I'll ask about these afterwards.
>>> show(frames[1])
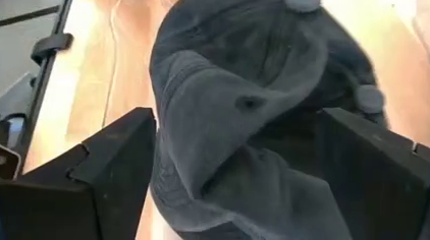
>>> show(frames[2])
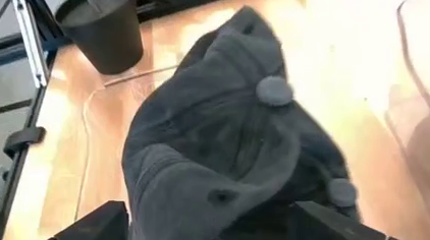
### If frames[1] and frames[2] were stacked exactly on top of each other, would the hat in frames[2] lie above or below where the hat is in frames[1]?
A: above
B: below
B

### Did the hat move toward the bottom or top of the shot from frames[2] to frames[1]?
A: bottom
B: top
B

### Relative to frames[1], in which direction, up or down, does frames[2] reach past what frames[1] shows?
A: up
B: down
A

